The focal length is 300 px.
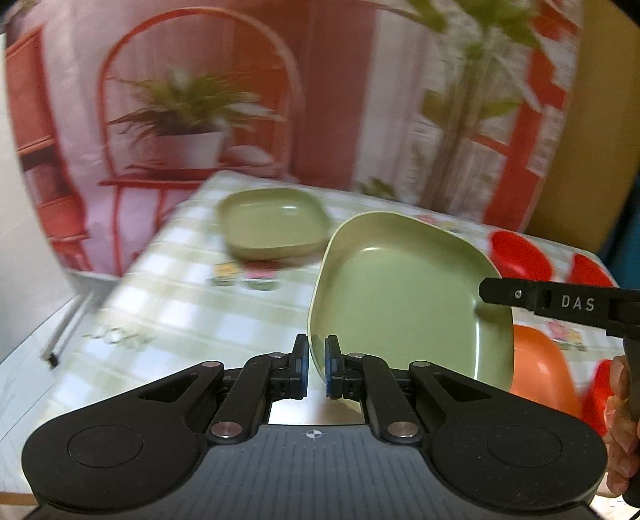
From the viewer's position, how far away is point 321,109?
0.44m

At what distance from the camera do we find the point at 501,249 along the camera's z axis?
1.221 ft

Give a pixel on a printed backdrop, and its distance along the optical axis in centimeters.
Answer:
(320, 100), 42.3 centimeters

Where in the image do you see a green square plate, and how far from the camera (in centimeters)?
[404, 296], 20.4 centimeters

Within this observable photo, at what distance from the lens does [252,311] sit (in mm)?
277

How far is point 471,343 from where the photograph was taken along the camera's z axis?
184 millimetres

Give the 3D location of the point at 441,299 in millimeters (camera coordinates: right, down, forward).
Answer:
(93, 24, 204)

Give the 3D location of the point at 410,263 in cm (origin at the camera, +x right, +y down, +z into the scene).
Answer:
(7.3, -0.2, 22.0)

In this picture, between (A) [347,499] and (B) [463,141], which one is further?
(B) [463,141]

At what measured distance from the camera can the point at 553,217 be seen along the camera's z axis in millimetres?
479

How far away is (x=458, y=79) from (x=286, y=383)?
0.48m

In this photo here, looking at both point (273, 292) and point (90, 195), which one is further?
point (90, 195)

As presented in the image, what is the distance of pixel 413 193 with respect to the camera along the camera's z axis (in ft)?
1.74

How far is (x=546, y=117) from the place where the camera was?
349mm

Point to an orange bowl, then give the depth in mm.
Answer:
[544, 368], 229 mm

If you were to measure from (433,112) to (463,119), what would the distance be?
5.5 cm

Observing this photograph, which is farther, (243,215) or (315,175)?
(315,175)

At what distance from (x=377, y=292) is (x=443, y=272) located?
0.06 meters

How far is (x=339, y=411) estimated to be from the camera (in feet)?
0.68

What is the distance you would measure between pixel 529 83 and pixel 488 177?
0.20 m

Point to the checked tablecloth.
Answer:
(168,288)
